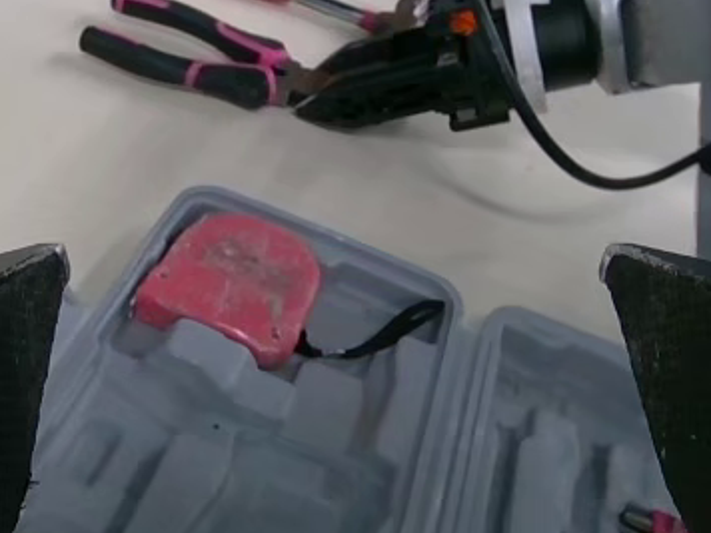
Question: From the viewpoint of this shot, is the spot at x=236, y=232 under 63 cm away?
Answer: yes

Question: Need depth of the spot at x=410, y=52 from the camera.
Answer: 35.9 cm

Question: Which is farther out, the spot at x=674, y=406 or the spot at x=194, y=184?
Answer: the spot at x=194, y=184

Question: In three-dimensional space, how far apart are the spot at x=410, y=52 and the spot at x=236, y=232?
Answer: 12.6 cm

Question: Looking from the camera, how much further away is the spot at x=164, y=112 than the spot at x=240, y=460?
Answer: 11.7 cm

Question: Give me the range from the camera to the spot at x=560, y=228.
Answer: 38.4 cm

